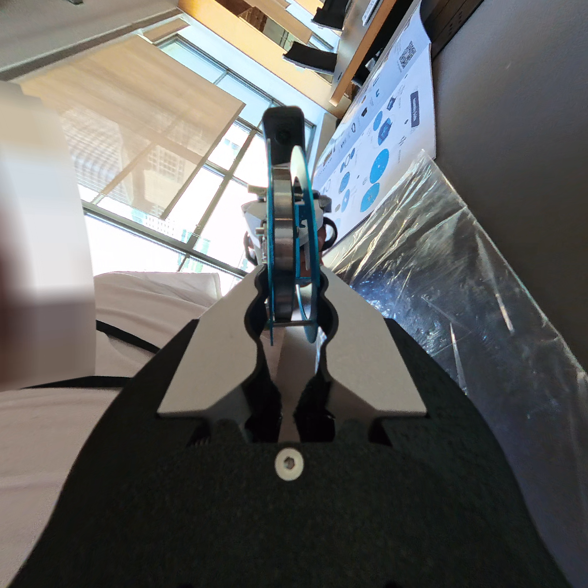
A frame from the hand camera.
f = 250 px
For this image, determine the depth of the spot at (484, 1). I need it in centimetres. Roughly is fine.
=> About 23 cm from the camera.
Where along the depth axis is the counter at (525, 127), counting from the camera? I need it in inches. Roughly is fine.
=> Depth: 6 in.
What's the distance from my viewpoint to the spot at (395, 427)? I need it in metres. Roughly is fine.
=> Depth: 0.06 m.
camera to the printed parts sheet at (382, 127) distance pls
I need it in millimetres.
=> I'd say 330 mm.
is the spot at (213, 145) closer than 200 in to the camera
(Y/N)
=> Y
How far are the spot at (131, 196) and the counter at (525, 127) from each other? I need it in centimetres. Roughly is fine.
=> Looks like 248 cm.
